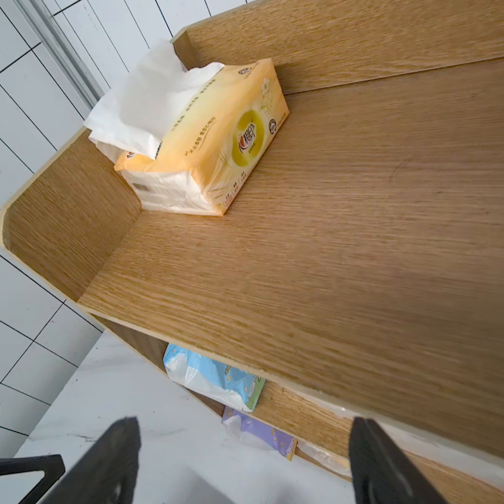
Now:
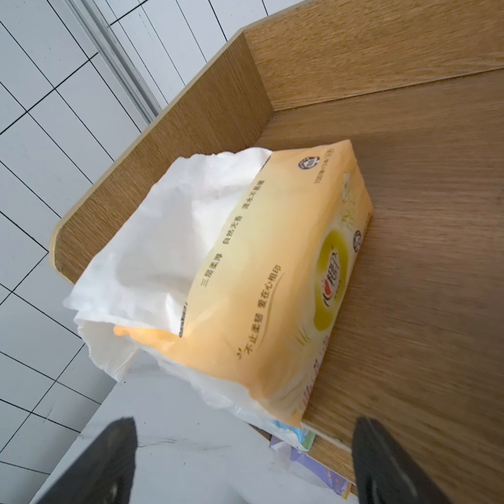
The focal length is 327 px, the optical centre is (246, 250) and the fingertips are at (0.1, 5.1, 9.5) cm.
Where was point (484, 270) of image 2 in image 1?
[376, 232]
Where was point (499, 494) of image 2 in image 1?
[374, 388]
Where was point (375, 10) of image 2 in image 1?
[300, 19]
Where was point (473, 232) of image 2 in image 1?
[371, 203]
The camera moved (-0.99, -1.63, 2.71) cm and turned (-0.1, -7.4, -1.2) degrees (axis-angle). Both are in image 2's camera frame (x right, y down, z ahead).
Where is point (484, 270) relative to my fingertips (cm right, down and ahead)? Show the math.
Match in image 1: (376, 232)
Lens distortion: small
With the camera's turn undone = (376, 232) rotated by (0.1, 7.4, 1.2) degrees = (428, 234)
Shift in x = 428 - 484 = -56 px
Pixels from centre = 428 - 246 = 182 px
Depth = (focal length * move right - pixels from centre * move ahead) / shift = (327 * (-0.99) - 182 * 2.71) / (-56) = (-323.73 - 493.22) / (-56) = -816.95 / (-56) = 14.6 cm
Right of the camera = (x - centre x) * depth / focal length = (484 - 246) * 14.6 / 327 = 10.6 cm
Down from the camera = (y - centre y) * depth / focal length = (270 - 250) * 14.6 / 327 = 0.9 cm
From the fingertips = (right, down, depth) - fingertips = (10.6, 0.9, 14.6) - (0.1, 5.1, 9.5) = (10.5, -4.2, 5.1) cm
Between the fingers? no
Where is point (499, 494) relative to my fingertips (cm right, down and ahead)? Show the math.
Match in image 1: (374, 388)
Lens distortion: small
With the camera's turn undone = (374, 388) rotated by (0.1, 7.4, 1.2) degrees = (422, 399)
Shift in y = 399 - 494 = -95 px
Pixels from centre = 399 - 250 = 149 px
Depth = (focal length * move down - pixels from centre * move ahead) / shift = (327 * (-1.63) - 149 * 2.71) / (-95) = (-533.01 - 403.79) / (-95) = -936.8 / (-95) = 9.9 cm
Right of the camera ≈ 7.7 cm
Down from the camera ≈ 6.9 cm
From the fingertips = (right, down, depth) - fingertips = (7.7, 6.9, 9.9) - (0.1, 5.1, 9.5) = (7.6, 1.8, 0.4) cm
Between the fingers? no
